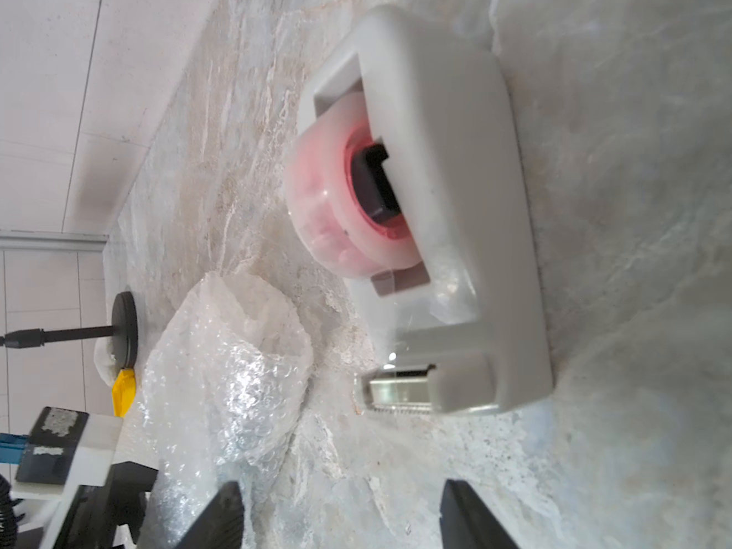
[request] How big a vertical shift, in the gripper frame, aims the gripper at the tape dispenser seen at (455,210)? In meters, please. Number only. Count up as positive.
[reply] +0.058
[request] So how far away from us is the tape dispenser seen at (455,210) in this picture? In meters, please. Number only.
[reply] 0.102
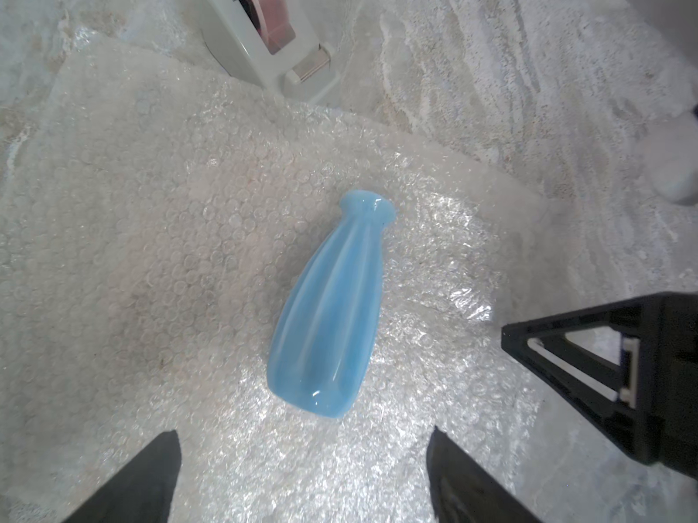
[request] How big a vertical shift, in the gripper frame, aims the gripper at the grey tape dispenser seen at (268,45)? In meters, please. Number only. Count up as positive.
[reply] +0.124
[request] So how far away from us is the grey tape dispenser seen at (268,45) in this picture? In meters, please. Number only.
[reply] 0.192
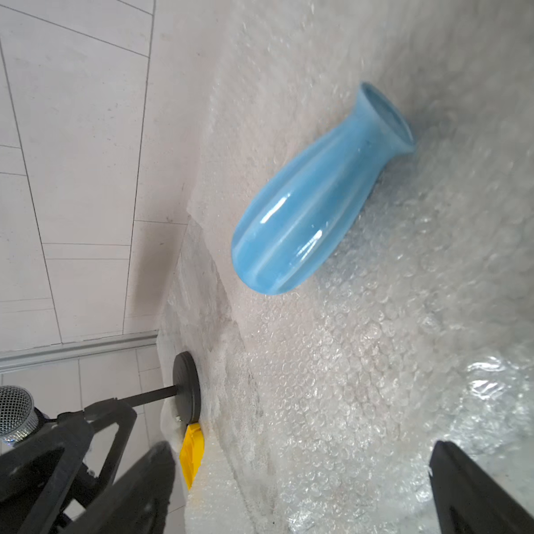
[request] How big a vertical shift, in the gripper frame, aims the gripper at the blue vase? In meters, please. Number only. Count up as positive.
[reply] +0.057
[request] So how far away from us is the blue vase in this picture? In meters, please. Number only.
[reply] 0.148
